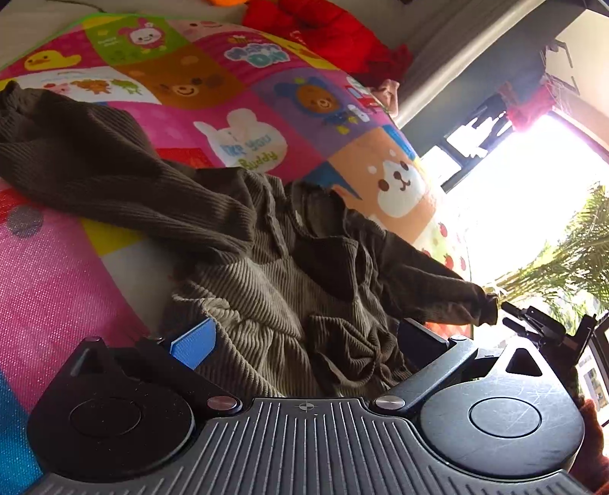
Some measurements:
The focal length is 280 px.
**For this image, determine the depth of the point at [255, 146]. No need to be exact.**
about 416 mm

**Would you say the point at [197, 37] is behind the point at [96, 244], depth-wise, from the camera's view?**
yes

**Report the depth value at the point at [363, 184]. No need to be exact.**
about 444 mm

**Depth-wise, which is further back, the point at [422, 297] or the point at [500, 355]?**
the point at [422, 297]

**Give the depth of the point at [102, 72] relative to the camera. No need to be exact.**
about 301 mm

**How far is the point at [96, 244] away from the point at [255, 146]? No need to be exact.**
about 313 mm

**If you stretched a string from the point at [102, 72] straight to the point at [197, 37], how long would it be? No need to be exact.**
about 251 mm

